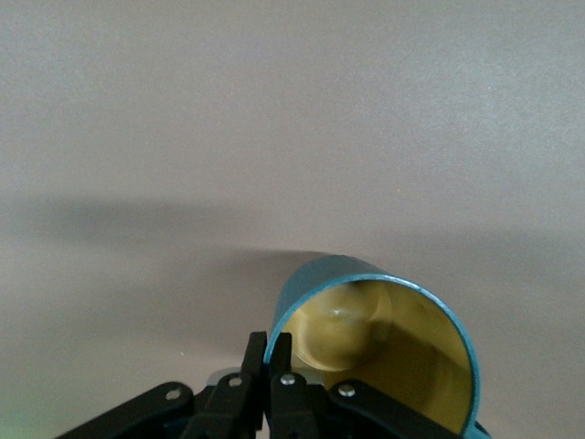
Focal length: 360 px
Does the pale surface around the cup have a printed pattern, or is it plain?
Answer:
It is plain, with only soft shadows across it.
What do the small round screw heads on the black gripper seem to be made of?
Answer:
They seem to be made of shiny metal.
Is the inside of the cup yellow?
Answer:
Yes, the inside of the cup is yellow.
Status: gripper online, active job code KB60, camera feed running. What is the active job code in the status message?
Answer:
KB60
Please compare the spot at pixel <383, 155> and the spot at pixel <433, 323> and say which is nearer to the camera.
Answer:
spot at pixel <433, 323>
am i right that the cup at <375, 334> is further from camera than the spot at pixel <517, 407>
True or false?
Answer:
false
